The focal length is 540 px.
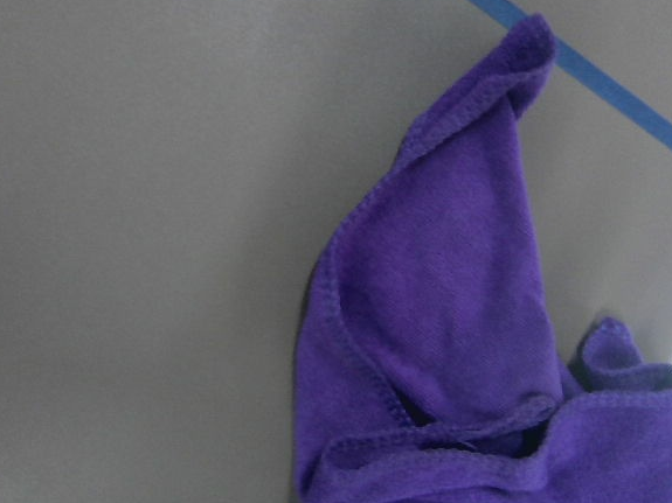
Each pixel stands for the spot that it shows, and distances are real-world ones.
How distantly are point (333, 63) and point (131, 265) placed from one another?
0.104 meters

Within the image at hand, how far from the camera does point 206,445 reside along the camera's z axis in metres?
0.194

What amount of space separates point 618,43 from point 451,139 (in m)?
0.099

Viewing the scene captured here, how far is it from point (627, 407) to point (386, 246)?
11.3 cm

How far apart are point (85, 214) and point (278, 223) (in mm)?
65

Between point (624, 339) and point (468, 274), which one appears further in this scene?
point (624, 339)

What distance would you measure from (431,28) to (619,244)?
0.408 feet

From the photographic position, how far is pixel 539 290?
0.670 feet

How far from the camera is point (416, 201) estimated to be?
0.200 meters

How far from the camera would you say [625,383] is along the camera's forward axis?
218 mm

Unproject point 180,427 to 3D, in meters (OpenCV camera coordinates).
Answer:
(-0.055, 0.063, 0.192)

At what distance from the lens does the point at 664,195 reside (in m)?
0.242

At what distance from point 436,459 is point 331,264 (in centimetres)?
7.6

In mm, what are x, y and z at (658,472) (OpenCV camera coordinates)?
(128, 88, 212)

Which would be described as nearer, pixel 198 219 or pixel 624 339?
pixel 198 219

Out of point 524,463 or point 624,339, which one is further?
point 624,339

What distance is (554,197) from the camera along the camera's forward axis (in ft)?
0.747

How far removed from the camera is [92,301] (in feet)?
0.602

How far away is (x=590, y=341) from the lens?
229 mm

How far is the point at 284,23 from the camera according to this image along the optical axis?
19.7 cm

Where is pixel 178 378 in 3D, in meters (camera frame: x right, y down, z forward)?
(-0.056, 0.045, 0.191)
